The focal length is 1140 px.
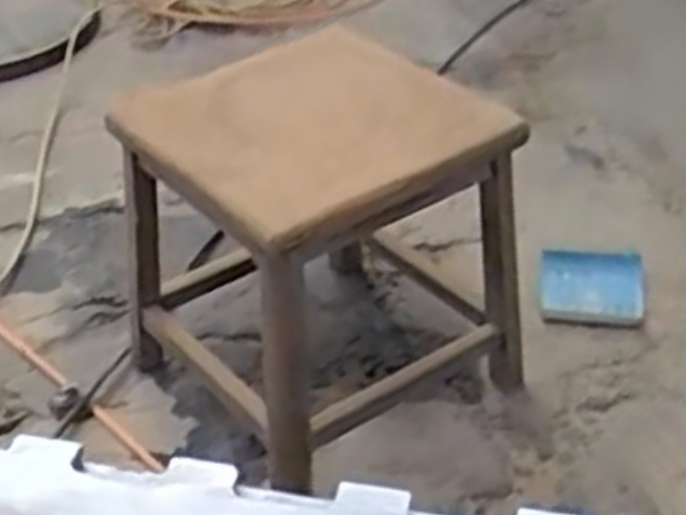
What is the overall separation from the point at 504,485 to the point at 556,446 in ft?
0.206

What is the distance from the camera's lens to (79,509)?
0.777 m

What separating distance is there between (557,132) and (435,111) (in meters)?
0.563

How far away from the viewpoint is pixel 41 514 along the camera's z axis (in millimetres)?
772

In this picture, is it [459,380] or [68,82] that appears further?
[68,82]

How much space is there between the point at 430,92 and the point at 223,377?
325mm

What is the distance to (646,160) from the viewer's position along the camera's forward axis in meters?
1.471

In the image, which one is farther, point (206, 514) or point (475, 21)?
point (475, 21)

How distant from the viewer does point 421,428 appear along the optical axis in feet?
3.712

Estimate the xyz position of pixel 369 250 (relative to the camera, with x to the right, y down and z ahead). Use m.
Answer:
(0.029, -0.007, 1.288)

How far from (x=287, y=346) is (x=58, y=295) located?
1.563 ft

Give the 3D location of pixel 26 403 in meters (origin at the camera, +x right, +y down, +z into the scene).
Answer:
(-0.327, 0.150, 1.154)

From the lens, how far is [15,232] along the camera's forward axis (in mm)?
1409

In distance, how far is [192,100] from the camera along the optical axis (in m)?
1.064

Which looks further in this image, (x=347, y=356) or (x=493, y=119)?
(x=347, y=356)

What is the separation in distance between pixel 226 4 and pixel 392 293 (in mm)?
776

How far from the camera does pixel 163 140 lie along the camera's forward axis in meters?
1.012

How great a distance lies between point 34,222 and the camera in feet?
4.658

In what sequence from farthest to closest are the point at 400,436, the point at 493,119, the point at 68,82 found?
the point at 68,82
the point at 400,436
the point at 493,119

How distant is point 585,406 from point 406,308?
0.223 m

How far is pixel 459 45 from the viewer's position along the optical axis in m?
1.845

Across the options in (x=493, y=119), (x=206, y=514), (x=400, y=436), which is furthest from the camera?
(x=400, y=436)

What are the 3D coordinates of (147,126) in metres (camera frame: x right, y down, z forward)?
(-0.175, -0.117, 1.022)
